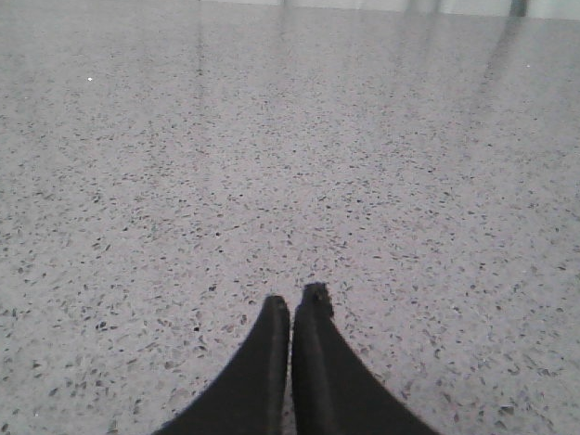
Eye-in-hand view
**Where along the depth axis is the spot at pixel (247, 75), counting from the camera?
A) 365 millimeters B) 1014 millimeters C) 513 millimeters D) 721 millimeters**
A)

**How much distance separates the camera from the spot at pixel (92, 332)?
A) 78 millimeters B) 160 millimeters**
B)

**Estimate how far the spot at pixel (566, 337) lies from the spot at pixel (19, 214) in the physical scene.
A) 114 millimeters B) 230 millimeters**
B)

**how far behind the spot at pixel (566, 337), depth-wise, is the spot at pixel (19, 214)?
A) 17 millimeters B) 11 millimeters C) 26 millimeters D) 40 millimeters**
D)

